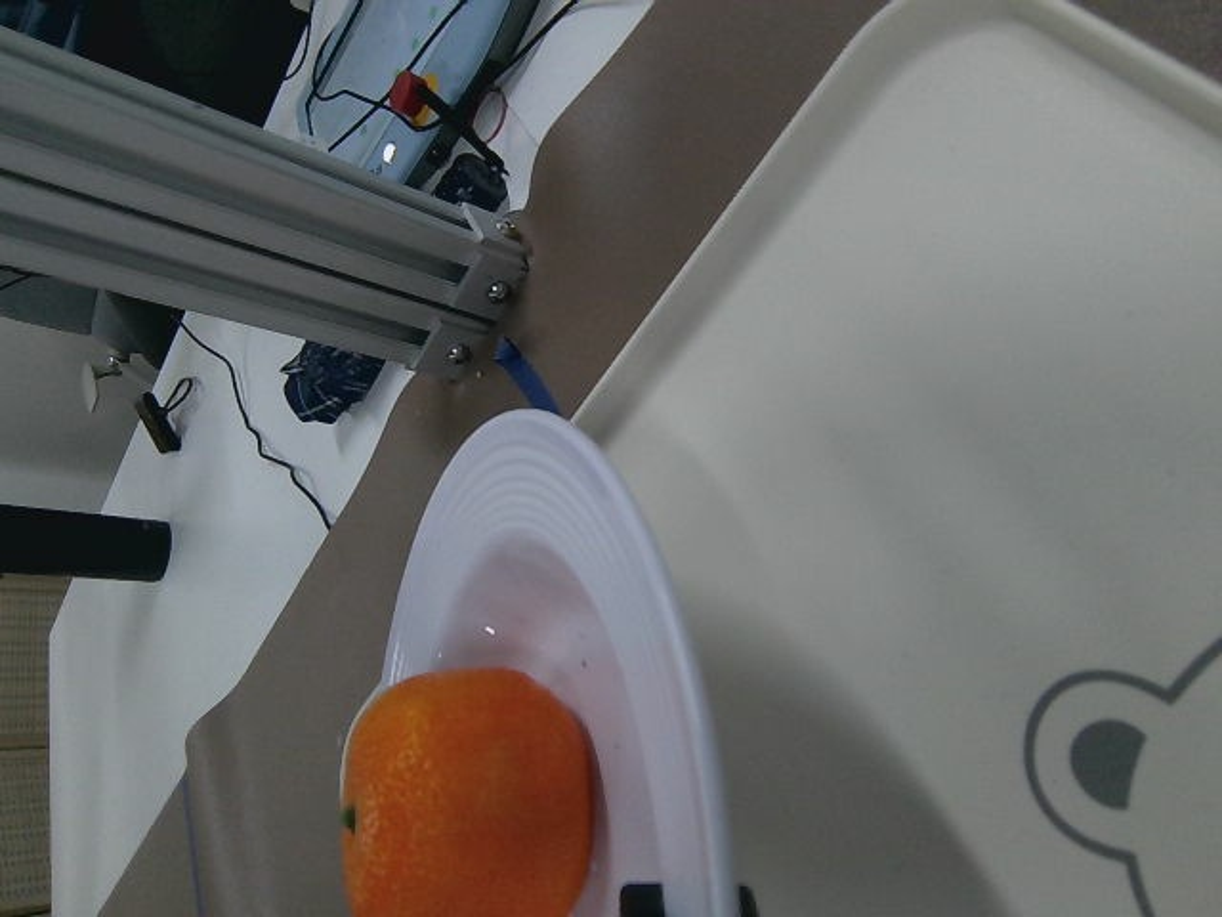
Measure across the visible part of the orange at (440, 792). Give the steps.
True span ≈ 5.7 cm
Edge pixels: (342, 792), (592, 792)
Apparent span = 592 − 342 = 250 px
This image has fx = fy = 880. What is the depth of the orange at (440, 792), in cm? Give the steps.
Distance from the camera = focal length × true span / apparent span = 880 × 5.7 / 250 = 20.1 cm
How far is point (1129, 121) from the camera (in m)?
0.193
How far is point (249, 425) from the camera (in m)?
0.885
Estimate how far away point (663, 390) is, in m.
0.288
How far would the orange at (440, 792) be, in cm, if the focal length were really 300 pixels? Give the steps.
Distance from the camera = focal length × true span / apparent span = 300 × 5.7 / 250 = 6.8 cm
